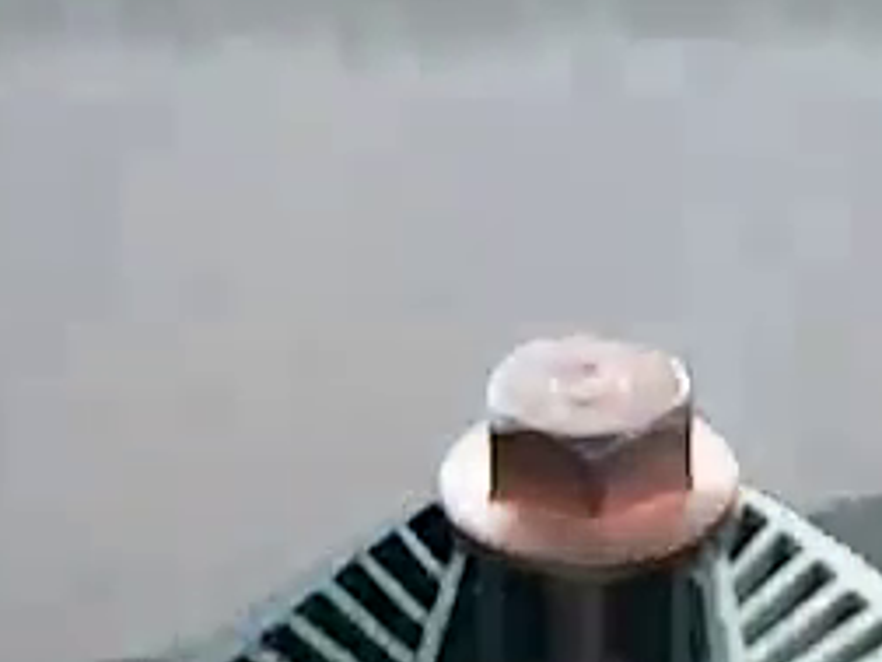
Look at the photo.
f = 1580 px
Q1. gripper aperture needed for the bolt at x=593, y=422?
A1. I'd put it at 15 mm.

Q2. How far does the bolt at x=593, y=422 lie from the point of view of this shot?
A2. Somewhere near 118 mm.

